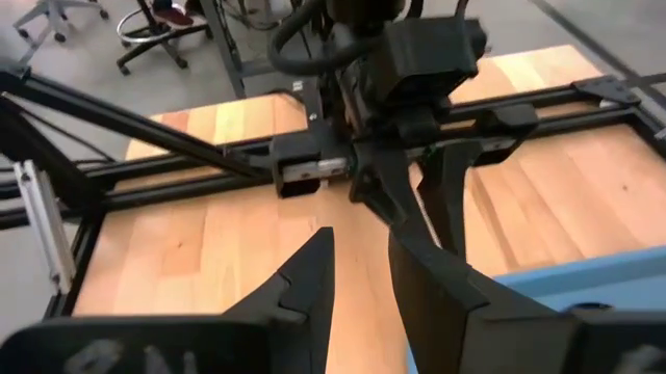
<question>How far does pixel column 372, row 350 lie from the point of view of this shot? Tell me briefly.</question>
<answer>The range from the camera to pixel column 372, row 350 is 31.2cm.</answer>
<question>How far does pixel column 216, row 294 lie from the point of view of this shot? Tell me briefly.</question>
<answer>The range from the camera to pixel column 216, row 294 is 36.0cm.</answer>
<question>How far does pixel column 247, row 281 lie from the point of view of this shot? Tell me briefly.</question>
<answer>The range from the camera to pixel column 247, row 281 is 36.5cm.</answer>
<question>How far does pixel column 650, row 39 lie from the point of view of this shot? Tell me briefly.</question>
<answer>The range from the camera to pixel column 650, row 39 is 195.4cm.</answer>
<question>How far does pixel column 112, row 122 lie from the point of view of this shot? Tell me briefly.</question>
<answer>The range from the camera to pixel column 112, row 122 is 33.2cm.</answer>
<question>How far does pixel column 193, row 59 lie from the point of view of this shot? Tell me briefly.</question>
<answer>The range from the camera to pixel column 193, row 59 is 215.9cm.</answer>
